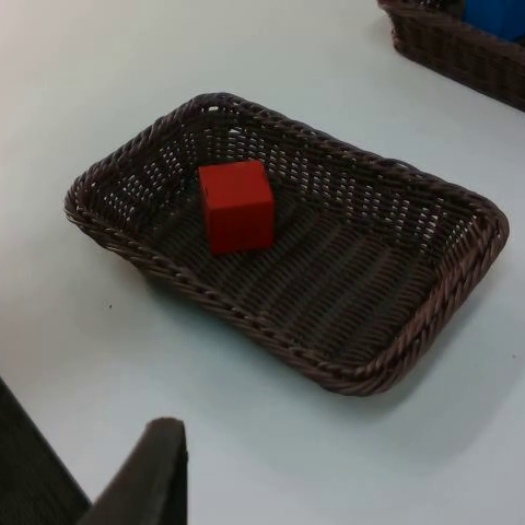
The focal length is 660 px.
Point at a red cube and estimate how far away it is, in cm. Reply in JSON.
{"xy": [236, 194], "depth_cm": 49.4}
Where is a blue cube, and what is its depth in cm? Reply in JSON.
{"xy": [506, 19], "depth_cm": 65.6}
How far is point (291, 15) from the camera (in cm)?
79.5
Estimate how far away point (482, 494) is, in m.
0.394
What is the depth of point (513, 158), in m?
0.594
